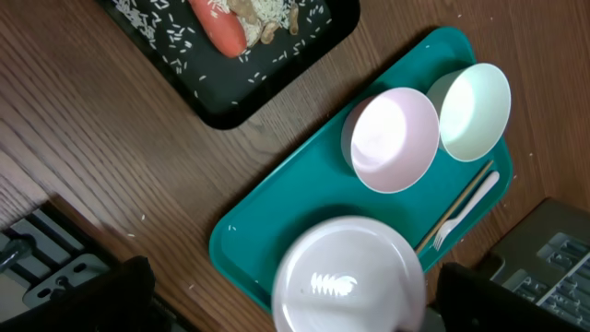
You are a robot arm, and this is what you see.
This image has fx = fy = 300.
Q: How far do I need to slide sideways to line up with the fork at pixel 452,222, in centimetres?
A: right: 25
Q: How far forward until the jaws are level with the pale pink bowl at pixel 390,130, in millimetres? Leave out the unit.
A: 280
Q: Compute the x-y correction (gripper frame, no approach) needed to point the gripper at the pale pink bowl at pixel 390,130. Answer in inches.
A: right: 5 and down: 2
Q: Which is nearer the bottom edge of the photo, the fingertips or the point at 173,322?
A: the point at 173,322
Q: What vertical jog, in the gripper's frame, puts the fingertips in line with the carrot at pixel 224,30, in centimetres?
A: up: 6
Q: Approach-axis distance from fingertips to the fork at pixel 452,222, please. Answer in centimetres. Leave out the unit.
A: 31
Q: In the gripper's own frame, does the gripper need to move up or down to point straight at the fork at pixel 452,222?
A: down
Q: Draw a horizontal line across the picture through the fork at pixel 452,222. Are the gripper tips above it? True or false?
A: false
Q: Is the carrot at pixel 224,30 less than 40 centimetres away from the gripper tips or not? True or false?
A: true
